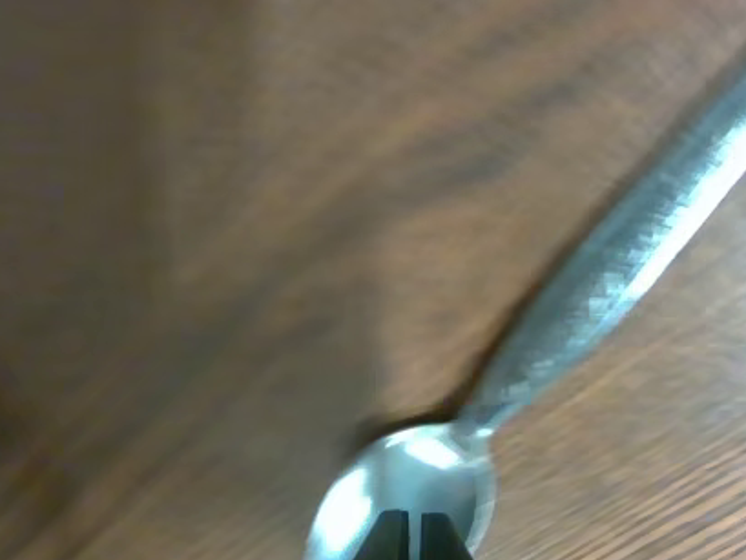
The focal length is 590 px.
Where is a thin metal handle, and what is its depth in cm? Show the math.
Pixel: (615, 267)
Opposite edges: (633, 186), (692, 236)
Apparent size = √((692 - 633)² + (236 - 186)²) = 77 px
True size ≈ 1.2 cm
Depth = focal length × true size / apparent size = 590 × 1.2 / 77 = 9.2 cm
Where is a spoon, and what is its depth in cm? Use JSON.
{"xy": [424, 471], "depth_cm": 11.5}
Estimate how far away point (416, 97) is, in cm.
9.6
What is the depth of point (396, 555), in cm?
7.6
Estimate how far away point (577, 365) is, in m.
0.10
